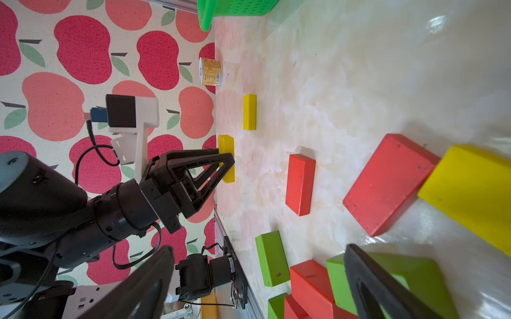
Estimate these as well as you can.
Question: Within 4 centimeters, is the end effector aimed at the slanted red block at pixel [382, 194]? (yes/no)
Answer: no

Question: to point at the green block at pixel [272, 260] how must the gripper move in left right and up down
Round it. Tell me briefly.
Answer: 2 centimeters right and 15 centimeters down should do it.

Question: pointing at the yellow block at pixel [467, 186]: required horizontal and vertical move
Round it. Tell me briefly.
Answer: 10 centimeters right and 4 centimeters up, roughly.

